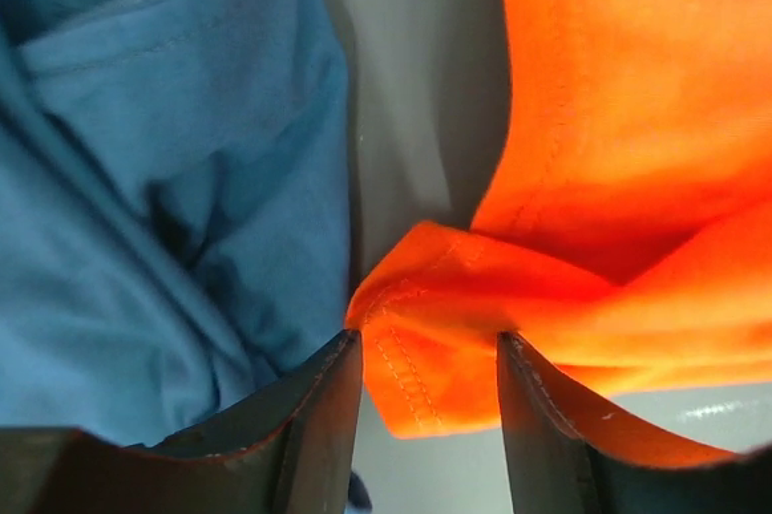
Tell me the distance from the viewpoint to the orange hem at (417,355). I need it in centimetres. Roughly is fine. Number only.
15
